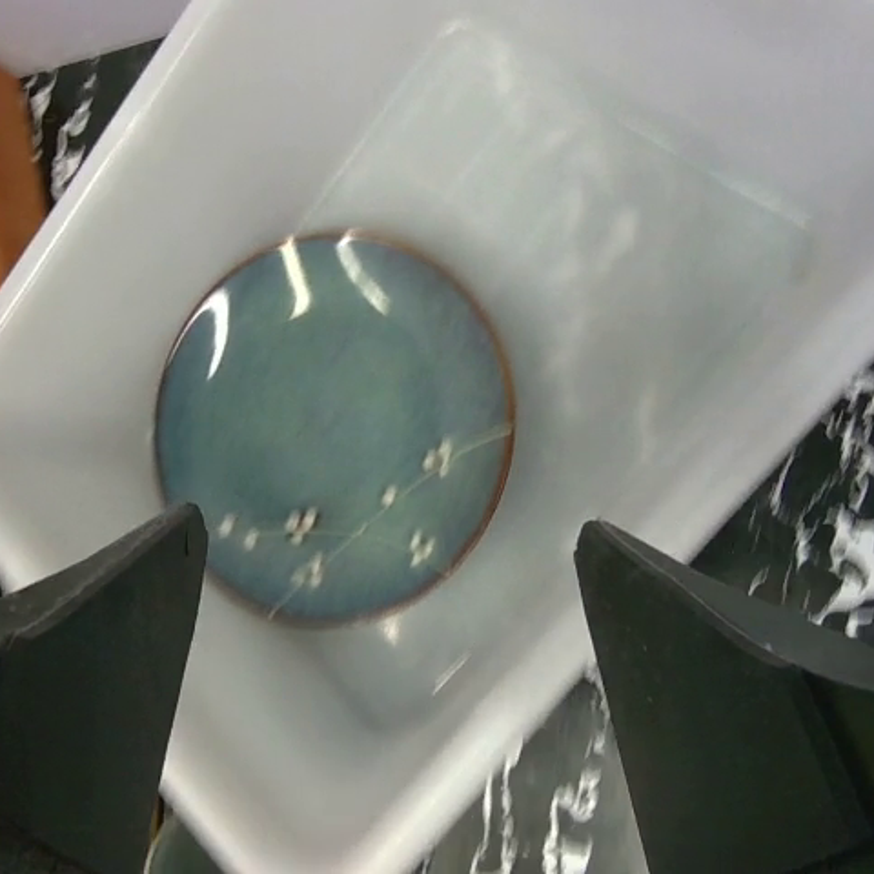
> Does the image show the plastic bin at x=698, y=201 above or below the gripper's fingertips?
In the image, the plastic bin at x=698, y=201 is above the gripper's fingertips.
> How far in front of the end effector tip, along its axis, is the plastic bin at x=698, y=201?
0.237 meters in the pointing direction.
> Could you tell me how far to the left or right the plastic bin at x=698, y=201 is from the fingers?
Best guess: 0.155 meters to the right.
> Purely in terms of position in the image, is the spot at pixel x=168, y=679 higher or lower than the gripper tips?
The spot at pixel x=168, y=679 is lower in the image.
